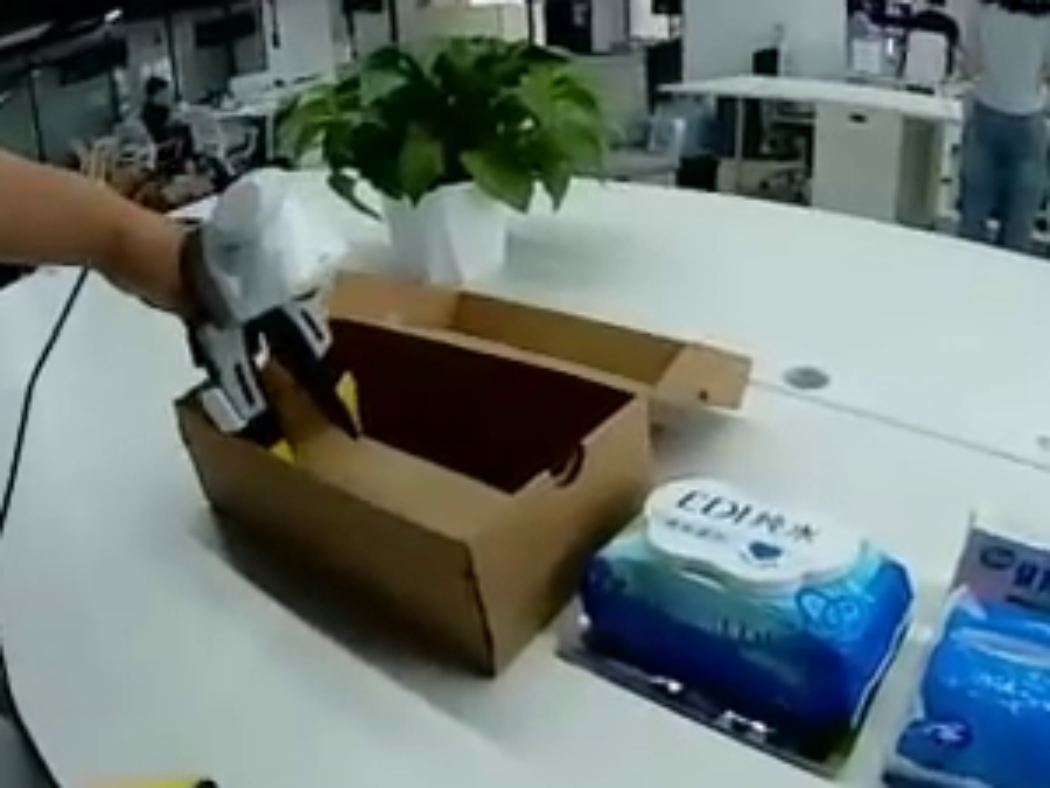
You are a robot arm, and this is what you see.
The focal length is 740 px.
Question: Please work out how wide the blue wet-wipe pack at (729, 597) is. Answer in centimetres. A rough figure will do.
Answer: About 14 centimetres.

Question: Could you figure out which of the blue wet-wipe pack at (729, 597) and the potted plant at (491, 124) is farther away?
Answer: The potted plant.

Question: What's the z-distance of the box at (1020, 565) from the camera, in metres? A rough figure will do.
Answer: About 0.34 metres.

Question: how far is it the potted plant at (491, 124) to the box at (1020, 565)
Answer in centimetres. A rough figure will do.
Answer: About 67 centimetres.

